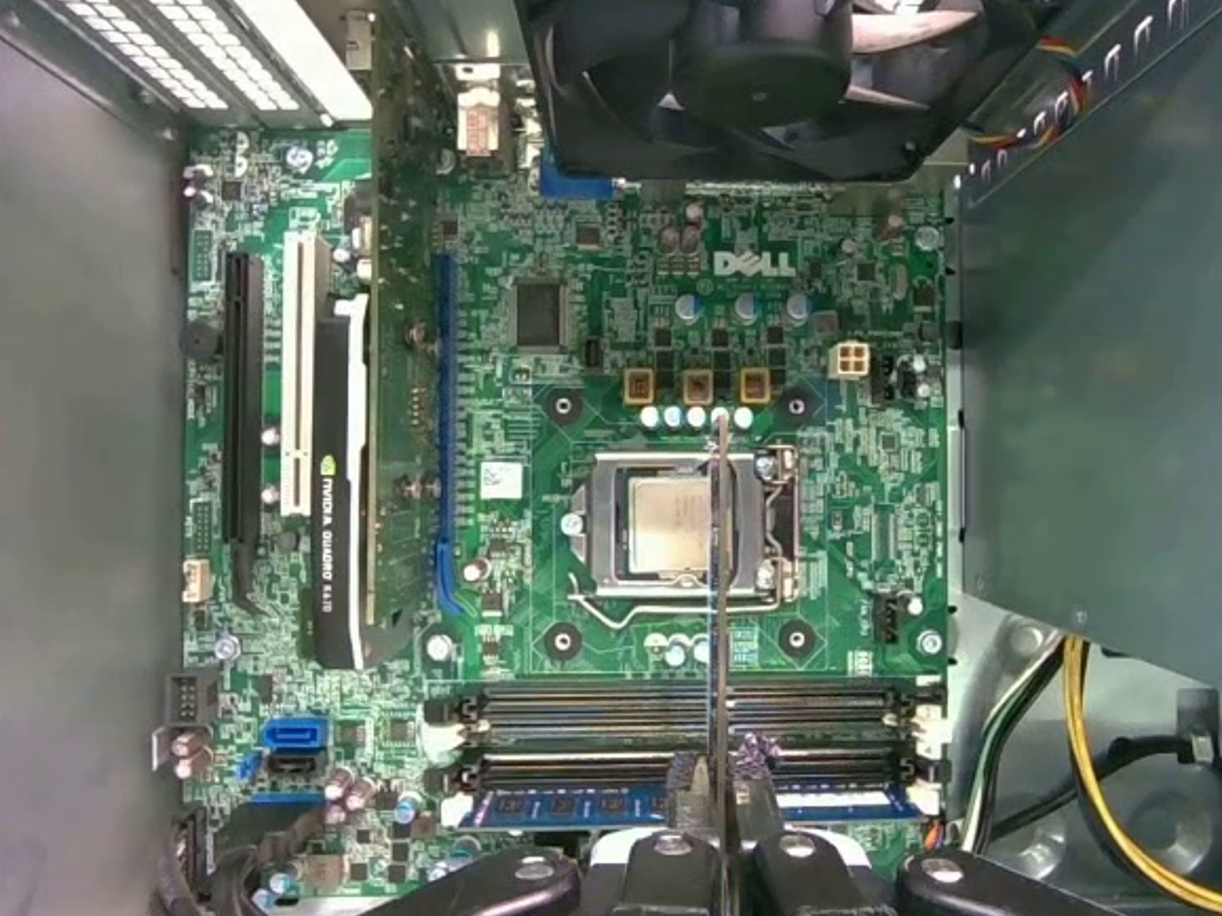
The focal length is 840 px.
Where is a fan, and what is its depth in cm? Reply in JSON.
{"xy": [695, 60], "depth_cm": 16.4}
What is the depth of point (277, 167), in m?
0.266
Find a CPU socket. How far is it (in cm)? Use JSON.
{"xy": [642, 503], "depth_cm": 26.4}
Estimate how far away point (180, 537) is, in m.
0.265
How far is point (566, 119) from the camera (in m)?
0.189
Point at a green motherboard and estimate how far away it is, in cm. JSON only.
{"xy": [558, 349], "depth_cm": 26.8}
